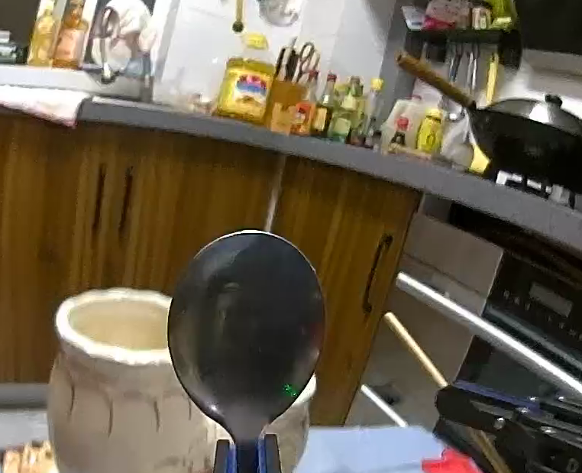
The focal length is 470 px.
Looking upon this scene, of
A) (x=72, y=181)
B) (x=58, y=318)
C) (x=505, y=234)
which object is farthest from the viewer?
(x=72, y=181)

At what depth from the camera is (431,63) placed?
1.509 m

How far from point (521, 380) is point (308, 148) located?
67.5 cm

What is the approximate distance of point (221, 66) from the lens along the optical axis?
1.558m

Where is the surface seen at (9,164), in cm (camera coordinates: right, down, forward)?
(-58.3, -18.1, 86.7)

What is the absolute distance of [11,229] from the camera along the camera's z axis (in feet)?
2.965

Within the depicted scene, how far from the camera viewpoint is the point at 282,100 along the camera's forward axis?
1.529 meters

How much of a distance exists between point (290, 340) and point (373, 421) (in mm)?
724

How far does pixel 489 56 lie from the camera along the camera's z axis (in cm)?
126.5

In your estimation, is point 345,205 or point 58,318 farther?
point 345,205

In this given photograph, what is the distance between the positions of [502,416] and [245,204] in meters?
1.020

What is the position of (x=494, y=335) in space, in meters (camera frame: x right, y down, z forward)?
(0.272, 0.120, 0.574)

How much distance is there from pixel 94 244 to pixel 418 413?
774 millimetres

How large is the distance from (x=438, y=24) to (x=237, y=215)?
900 mm

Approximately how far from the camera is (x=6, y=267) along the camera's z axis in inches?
36.09

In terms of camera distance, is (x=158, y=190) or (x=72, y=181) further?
(x=158, y=190)

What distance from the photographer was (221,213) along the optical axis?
115.3 centimetres

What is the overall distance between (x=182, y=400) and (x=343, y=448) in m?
0.242

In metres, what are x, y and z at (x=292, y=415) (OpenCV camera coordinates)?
(0.002, 0.108, 0.271)

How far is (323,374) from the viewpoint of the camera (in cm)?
95.4

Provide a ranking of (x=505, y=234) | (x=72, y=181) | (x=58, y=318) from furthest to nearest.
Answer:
(x=72, y=181) > (x=505, y=234) > (x=58, y=318)

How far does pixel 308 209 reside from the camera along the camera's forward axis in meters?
1.073

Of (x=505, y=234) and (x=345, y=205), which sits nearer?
(x=505, y=234)
